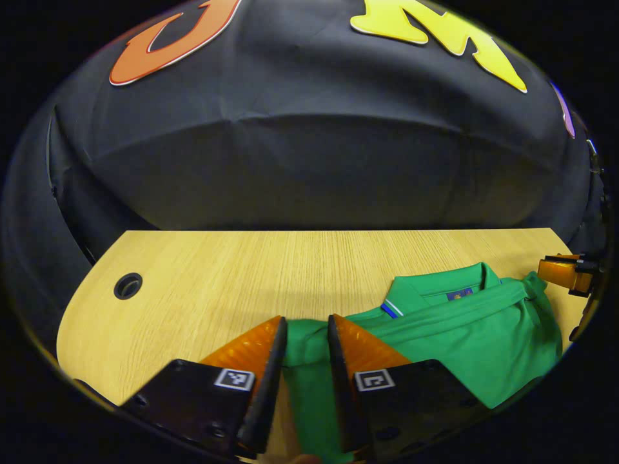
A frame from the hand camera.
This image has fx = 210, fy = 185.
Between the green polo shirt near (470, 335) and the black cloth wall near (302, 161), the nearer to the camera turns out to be the green polo shirt.
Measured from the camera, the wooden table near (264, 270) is 22.4 centimeters away.
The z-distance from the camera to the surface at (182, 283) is 20.1 centimeters.
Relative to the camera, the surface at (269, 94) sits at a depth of 17.9 centimeters.
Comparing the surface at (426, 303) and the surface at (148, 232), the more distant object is the surface at (148, 232).
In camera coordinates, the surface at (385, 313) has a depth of 16.9 centimeters.
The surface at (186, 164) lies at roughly 23.0 centimeters from the camera.
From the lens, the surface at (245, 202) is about 27.4 centimeters away.
